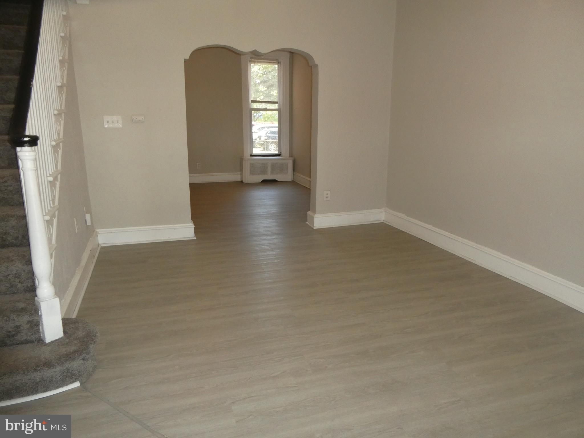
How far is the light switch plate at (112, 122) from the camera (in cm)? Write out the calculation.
Edge pixels: (103, 121), (122, 121)
Real size ≈ 18.5 cm
Apparent size = 122 - 103 = 19 px
Focal length ≈ 400 px
Distance from the camera = focal length * real size / apparent size = 400 * 18.5 / 19 = 389.5 cm
